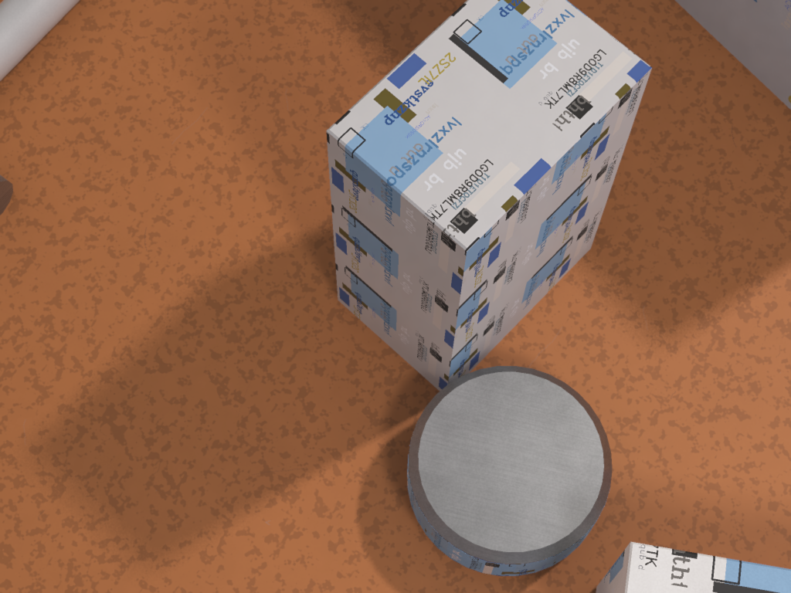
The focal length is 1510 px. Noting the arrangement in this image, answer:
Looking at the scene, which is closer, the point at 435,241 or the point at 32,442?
the point at 435,241

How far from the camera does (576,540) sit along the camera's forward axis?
61.7 cm

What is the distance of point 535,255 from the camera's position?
609 millimetres

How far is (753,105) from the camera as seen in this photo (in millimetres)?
726

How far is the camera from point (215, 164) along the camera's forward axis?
71.1cm

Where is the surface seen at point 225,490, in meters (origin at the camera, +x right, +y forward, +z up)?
(-0.074, 0.655, -0.084)

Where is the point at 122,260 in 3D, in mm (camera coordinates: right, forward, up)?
(-125, 693, 16)

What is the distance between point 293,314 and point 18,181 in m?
0.15

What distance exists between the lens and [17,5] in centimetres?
71.2

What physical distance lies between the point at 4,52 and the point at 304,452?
0.777ft

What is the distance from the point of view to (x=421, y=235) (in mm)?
537

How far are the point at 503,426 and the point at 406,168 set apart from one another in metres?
0.15

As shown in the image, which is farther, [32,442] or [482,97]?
[32,442]

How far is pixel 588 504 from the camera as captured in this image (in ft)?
2.03

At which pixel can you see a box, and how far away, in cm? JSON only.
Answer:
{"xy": [477, 176], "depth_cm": 52.4}

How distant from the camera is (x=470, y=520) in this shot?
616 millimetres

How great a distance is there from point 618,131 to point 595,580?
19.7 centimetres
